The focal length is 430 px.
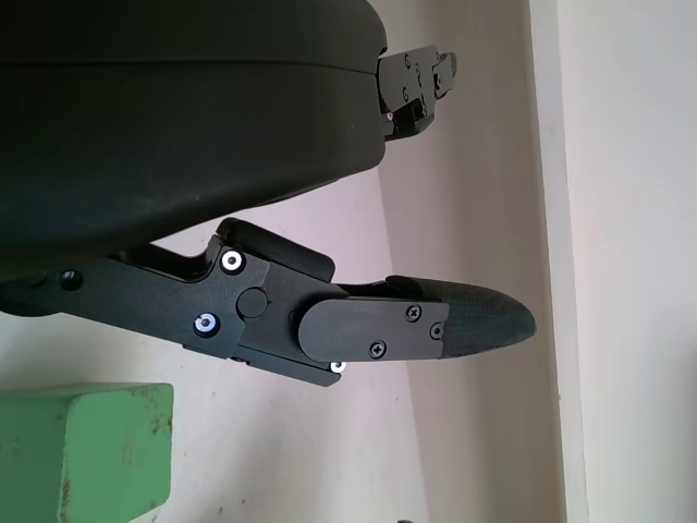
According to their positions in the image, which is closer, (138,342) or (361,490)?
(138,342)

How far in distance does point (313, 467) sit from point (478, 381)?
0.303 m

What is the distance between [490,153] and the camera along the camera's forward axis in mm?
481

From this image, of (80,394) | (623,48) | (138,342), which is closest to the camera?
(80,394)

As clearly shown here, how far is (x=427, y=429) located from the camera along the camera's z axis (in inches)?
24.17

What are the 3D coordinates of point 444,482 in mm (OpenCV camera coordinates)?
(145, 336, 634)

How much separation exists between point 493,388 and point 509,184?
27.0 cm

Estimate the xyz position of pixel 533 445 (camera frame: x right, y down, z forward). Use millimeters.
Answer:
(249, 252, 569)

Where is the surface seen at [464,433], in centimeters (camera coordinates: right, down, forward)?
(16.5, 24.8, 60.0)

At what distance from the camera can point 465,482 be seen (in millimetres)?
624

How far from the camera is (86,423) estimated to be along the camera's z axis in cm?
13.2

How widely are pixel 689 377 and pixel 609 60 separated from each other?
35.6 cm

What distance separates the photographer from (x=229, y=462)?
0.257m

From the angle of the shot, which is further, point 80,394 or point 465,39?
point 465,39

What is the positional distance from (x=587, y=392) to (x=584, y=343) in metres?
0.066

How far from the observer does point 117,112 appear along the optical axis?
49 mm

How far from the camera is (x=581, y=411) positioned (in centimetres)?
50.8

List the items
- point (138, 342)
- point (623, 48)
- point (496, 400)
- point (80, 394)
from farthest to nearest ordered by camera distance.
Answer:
point (496, 400) > point (623, 48) > point (138, 342) > point (80, 394)

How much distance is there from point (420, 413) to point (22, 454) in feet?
1.789

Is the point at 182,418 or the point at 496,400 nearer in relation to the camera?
the point at 182,418

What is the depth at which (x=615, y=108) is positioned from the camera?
16.88 inches

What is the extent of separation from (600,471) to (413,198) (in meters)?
0.420

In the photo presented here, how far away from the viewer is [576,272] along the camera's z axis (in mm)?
482
